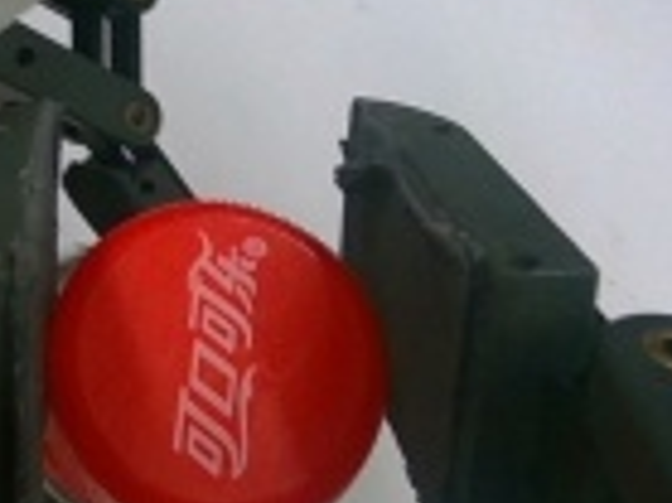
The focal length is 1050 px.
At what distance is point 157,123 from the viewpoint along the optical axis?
174mm

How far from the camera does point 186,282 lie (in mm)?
77

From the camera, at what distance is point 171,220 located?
7.9 centimetres

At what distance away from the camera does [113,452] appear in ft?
0.239

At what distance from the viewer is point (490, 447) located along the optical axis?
0.243 ft

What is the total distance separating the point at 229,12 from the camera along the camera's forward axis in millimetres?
340

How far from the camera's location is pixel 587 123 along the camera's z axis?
1.167 feet

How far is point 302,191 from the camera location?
0.324m

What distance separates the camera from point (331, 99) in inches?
13.28
